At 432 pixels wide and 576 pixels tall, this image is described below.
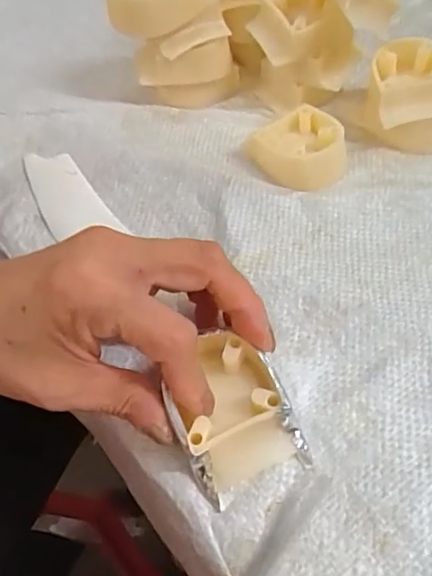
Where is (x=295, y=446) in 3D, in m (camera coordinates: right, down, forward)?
(0.033, 0.066, 0.208)

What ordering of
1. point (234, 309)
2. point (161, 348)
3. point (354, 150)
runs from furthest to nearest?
point (354, 150) > point (234, 309) > point (161, 348)

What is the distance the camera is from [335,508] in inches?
7.66

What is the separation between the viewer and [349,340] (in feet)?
0.77

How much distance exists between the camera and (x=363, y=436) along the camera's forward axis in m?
0.21

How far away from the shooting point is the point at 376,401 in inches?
8.50

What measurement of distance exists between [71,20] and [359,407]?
393mm

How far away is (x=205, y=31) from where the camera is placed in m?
0.32

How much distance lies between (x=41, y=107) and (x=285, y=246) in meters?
0.20

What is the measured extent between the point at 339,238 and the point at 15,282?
6.45 inches

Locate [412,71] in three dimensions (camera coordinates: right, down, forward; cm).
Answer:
(12.6, -13.8, 31.8)

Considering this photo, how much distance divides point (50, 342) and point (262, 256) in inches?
4.59

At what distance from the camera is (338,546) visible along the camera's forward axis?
0.19 metres

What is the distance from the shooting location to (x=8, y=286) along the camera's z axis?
0.632ft

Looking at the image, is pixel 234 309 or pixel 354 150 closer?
pixel 234 309

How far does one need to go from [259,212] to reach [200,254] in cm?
9.5

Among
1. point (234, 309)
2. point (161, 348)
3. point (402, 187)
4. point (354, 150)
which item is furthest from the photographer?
point (354, 150)

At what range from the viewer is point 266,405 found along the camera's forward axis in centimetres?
20.6

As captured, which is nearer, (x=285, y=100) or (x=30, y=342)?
(x=30, y=342)

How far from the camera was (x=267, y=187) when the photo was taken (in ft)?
0.99

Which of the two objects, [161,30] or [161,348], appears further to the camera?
[161,30]

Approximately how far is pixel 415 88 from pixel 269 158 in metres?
0.10

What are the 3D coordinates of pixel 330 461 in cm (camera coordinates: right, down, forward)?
(4.7, 7.1, 20.5)
